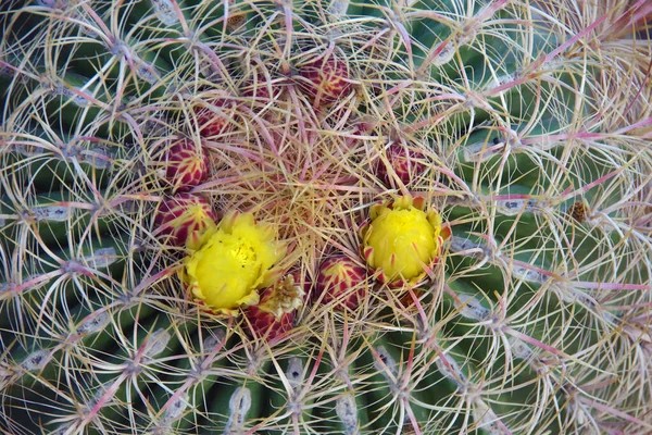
Prompt: Estimate how far from the lens the spot at pixel column 60, row 239 is. [cm] Roughly is fine. Format: JSON
Response: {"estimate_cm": 41}

Prompt: How far from the camera would you say the red-tinged bud at pixel column 275, row 310 is (cm)? Roughly is fine. Format: JSON
Response: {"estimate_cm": 39}

Prompt: What's the z-distance of the yellow flower at pixel column 233, row 263 from the camera (cm)? Roughly is fine. Format: JSON
Response: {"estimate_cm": 39}

Prompt: distance camera the spot at pixel column 98, row 298
[cm] Roughly is fine. Format: JSON
Response: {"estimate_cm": 40}

